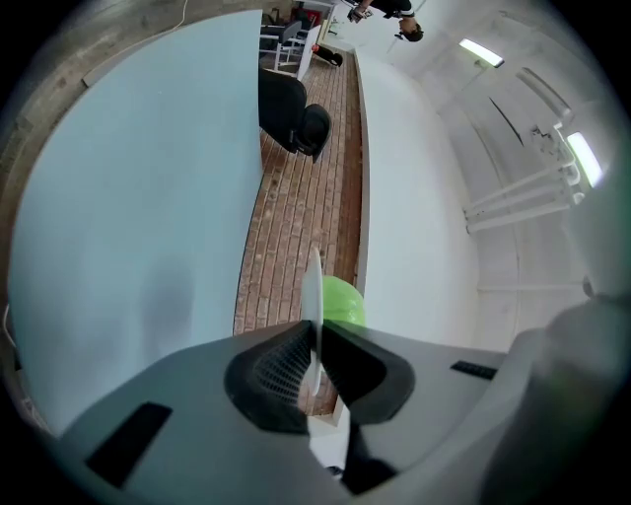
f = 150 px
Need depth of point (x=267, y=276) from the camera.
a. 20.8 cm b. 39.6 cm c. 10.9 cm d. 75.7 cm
d
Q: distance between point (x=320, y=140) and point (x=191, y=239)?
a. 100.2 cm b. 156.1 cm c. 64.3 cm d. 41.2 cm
c
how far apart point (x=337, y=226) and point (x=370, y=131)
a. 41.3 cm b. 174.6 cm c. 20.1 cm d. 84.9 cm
d
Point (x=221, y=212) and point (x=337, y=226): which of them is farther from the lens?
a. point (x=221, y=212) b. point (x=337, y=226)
b
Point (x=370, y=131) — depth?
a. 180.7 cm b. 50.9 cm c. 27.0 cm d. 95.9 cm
d
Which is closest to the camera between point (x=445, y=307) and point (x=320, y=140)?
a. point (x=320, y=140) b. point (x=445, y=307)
a
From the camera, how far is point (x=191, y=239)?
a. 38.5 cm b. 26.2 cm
b
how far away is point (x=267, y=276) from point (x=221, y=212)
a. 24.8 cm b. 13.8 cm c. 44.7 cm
c
